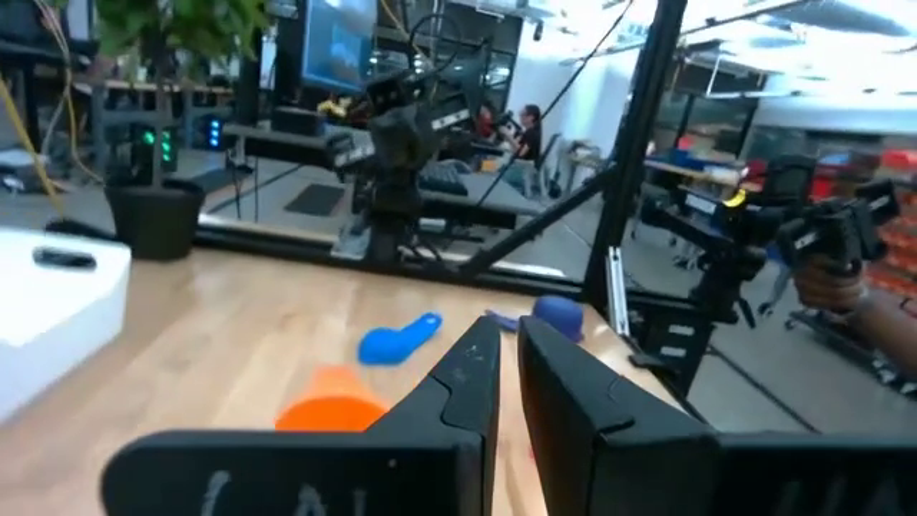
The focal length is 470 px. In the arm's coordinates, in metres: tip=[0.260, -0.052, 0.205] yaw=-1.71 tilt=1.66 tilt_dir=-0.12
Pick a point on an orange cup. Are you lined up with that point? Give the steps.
Orange cup: pixel (338, 407)
Where the gripper would land if lowered vertically: below the picture
Gap right in the picture: about -0.073 m
Gap up in the picture: about 0.186 m
Picture right, in the arm's axes = (cos(yaw), sin(yaw)) = (cos(-1.71), sin(-1.71)) = (-0.139, -0.990)
Picture up, in the arm's axes = (-sin(yaw), cos(yaw)) = (0.990, -0.139)
Move = gap right * picture right + gap up * picture up = -0.073 * (-0.139, -0.990) + 0.186 * (0.990, -0.139) = (0.194, 0.046) m
Target = tip + move = (0.260, -0.052) + (0.194, 0.046) = (0.454, -0.006) m
Distance to move = sqrt(0.194^2 + 0.046^2) = 0.199 m
Lined up (within 0.02 m)? 0.199 >= 0.02, so no
